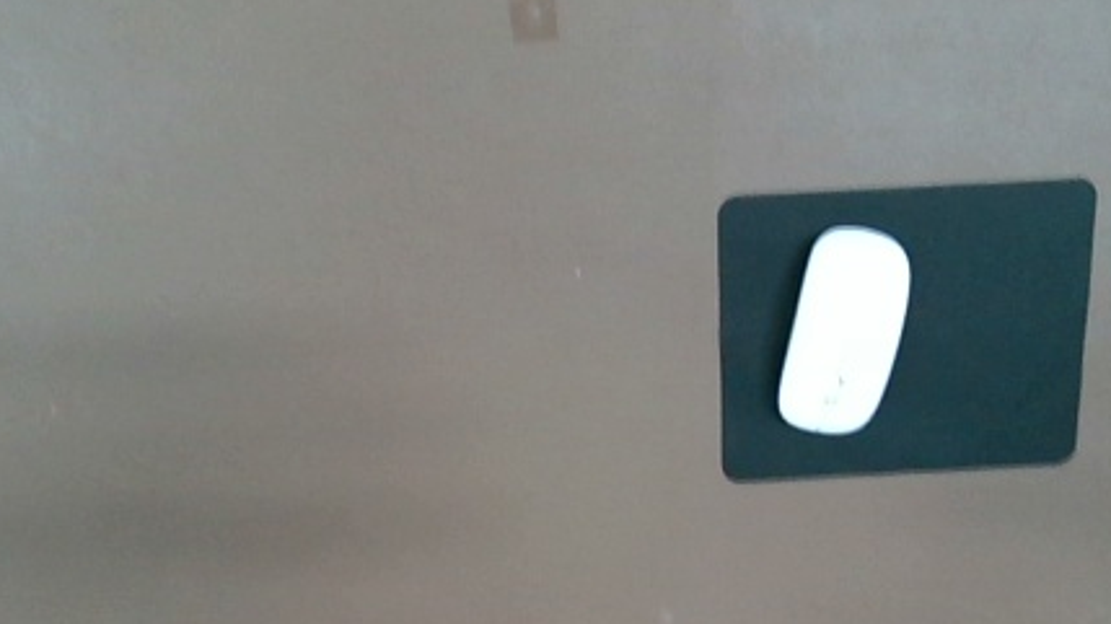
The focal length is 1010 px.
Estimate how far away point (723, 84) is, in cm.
53.0
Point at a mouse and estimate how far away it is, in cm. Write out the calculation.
Pixel: (855, 275)
Edge pixels: (824, 432), (869, 227)
Apparent size = √((869 − 824)² + (432 − 227)²) = 210 px
Real size ≈ 11.5 cm
Distance = focal length × real size / apparent size = 1010 × 11.5 / 210 = 55.3 cm
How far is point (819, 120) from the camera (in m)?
0.536
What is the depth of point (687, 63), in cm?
52.7
